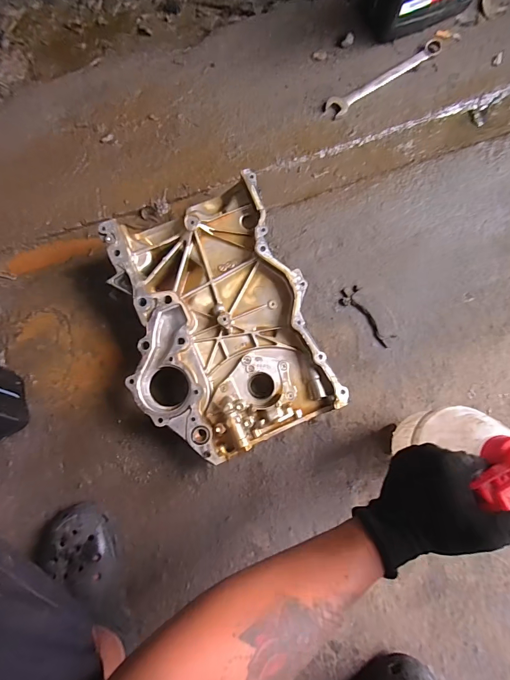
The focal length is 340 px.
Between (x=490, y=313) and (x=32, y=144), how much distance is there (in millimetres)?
878

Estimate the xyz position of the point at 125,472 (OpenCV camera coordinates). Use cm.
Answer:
(-20.6, 21.0, 54.3)

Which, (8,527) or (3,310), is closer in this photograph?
(8,527)

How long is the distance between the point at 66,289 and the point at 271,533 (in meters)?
0.528

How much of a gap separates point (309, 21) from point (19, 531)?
3.489 ft

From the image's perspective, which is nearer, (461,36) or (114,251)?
(114,251)

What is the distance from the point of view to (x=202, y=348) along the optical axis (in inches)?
20.83

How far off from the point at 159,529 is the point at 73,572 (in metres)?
0.119

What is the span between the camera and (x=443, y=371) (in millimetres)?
563

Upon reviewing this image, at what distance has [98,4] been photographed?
74.8 centimetres

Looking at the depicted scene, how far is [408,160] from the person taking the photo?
2.095 feet

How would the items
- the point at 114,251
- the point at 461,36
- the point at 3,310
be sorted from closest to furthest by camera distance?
the point at 114,251
the point at 3,310
the point at 461,36

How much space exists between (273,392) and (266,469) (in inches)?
4.88

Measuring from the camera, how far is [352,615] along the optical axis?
492mm

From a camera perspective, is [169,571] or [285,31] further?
[285,31]

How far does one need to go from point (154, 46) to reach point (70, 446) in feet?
2.605

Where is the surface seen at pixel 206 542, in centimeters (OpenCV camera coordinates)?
(-7.4, 30.8, 52.0)

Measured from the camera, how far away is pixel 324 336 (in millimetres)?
575

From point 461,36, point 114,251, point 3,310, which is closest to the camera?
point 114,251

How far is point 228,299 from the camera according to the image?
1.788 feet

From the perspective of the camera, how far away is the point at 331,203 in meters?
0.622

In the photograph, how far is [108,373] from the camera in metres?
0.575

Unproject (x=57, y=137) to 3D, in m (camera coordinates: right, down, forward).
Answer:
(-0.374, -0.383, 0.646)
